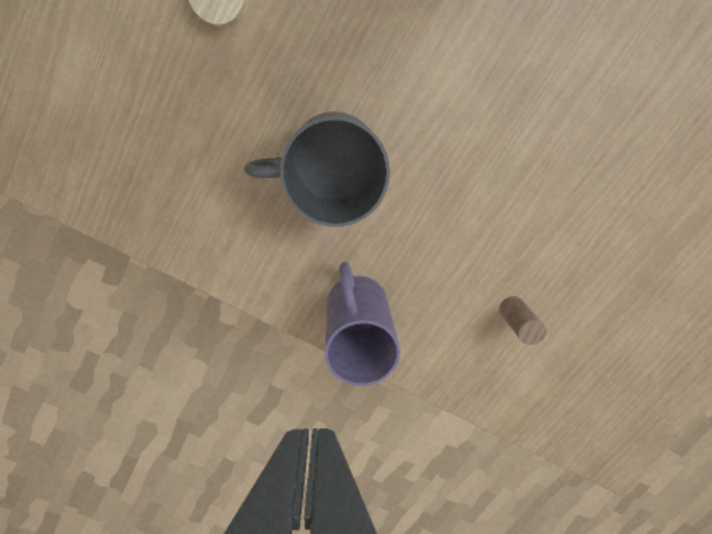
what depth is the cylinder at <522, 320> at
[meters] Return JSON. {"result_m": 0.487}
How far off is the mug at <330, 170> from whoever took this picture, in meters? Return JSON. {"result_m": 0.472}
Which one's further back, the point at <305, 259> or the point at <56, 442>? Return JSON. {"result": "point at <56, 442>"}
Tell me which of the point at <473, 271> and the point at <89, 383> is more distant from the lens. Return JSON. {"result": "point at <89, 383>"}
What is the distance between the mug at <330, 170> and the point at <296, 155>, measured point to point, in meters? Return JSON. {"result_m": 0.037}
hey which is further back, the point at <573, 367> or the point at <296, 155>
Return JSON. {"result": "point at <573, 367>"}
